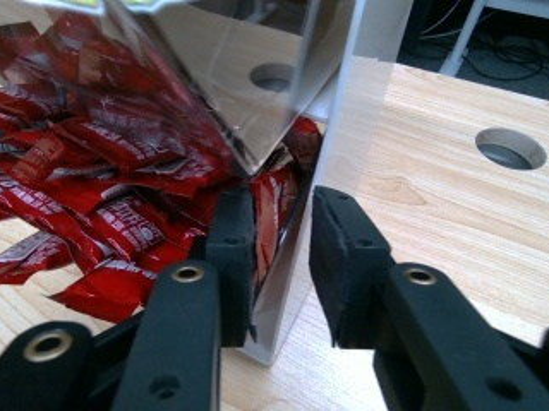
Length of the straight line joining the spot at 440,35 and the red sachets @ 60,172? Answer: 187.9 cm
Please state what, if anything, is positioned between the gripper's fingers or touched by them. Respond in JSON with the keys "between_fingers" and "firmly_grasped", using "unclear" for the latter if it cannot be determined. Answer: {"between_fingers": "edge of a clear and white panelled container", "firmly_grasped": "unclear"}
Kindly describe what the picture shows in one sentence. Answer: A dark two-fingered gripper is positioned around the edge of a clear and white container on a light wooden surface, with many small red packets piled to the left.
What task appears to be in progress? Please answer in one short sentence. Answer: The gripper appears to be grasping or handling a container of red packets.
